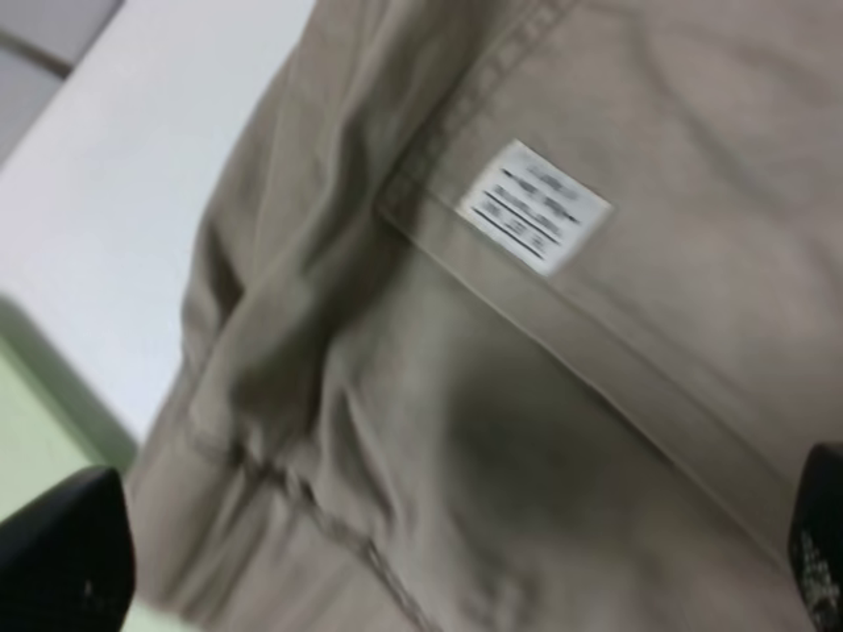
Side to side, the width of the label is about 3 centimetres.
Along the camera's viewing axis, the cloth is 21 centimetres out.
